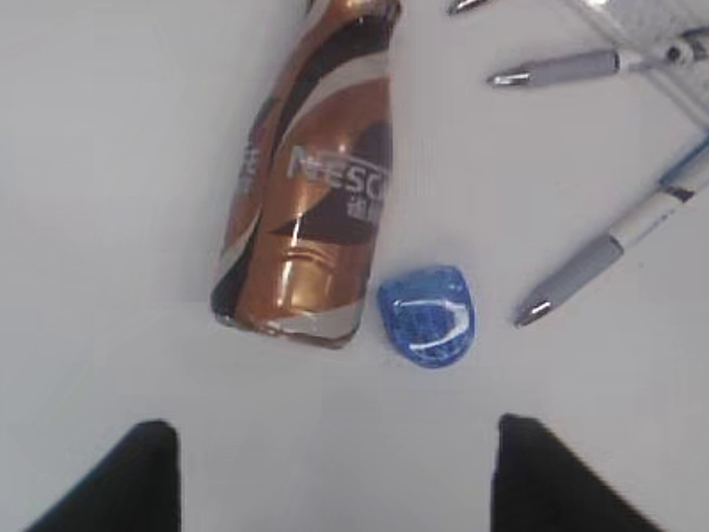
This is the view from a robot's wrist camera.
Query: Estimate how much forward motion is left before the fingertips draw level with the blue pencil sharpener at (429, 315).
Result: 222 mm
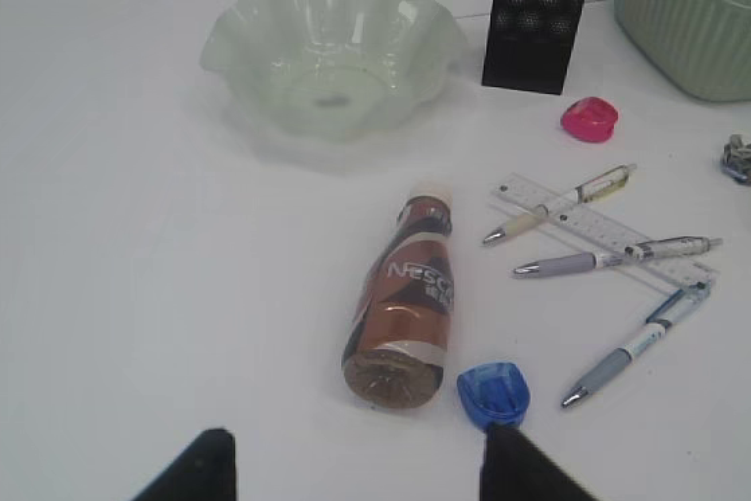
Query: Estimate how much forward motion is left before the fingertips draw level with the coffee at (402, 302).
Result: 248 mm
